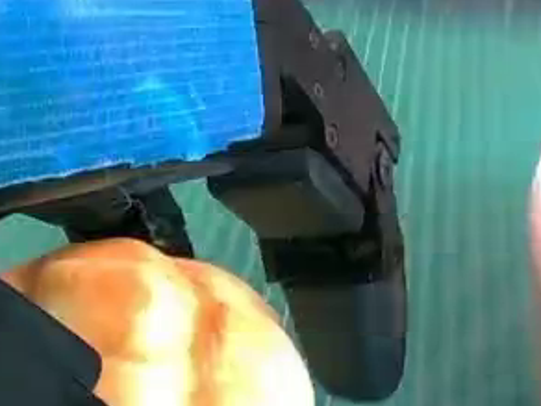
* **the point at [415, 201]/the point at [473, 353] closer to camera:** the point at [473, 353]
* **d(the point at [503, 39], the point at [63, 139]):** 40 centimeters
* **depth of the point at [484, 297]:** 27 centimeters
* **the point at [503, 39] range from camera:** 43 centimeters
* **less depth (the point at [232, 227] vs the point at [63, 139]):** the point at [63, 139]
* **est. distance the point at [232, 227] to the point at [415, 201]:** 8 centimeters
* **spatial distance the point at [484, 297] to the point at [473, 353]:** 3 centimeters
